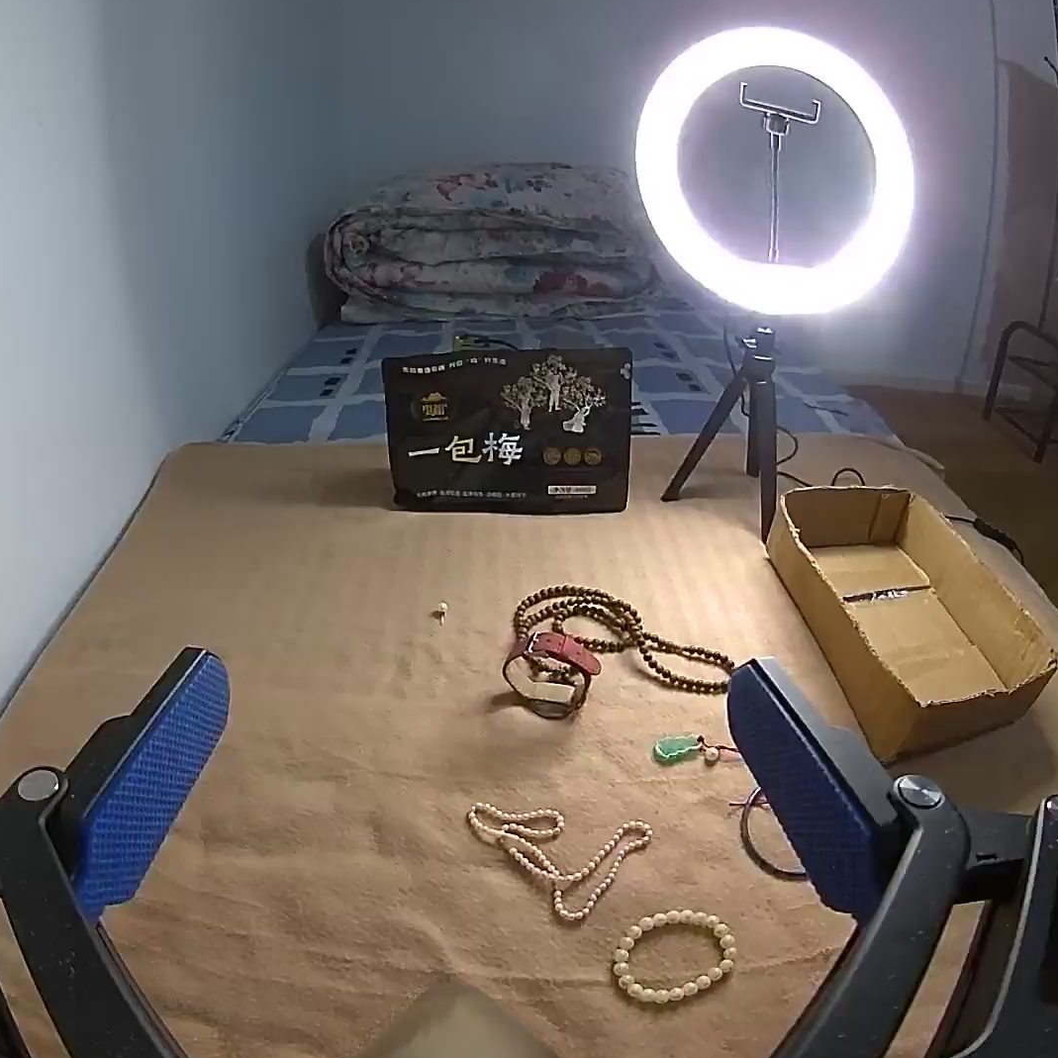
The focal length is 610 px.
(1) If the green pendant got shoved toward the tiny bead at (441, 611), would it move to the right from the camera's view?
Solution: no
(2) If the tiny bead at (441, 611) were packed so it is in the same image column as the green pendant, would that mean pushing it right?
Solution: yes
